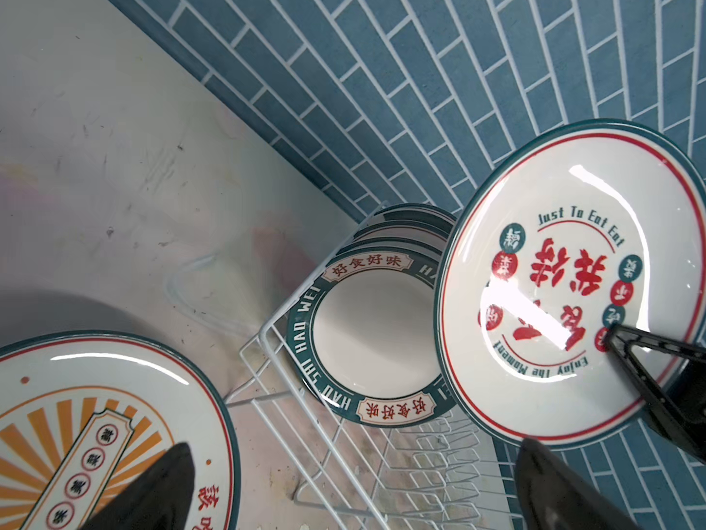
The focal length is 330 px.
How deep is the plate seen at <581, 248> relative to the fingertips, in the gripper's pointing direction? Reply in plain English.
Roughly 11.9 cm.
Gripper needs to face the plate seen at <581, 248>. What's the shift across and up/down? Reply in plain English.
14.2 cm right and 0.6 cm up, then it's aligned.
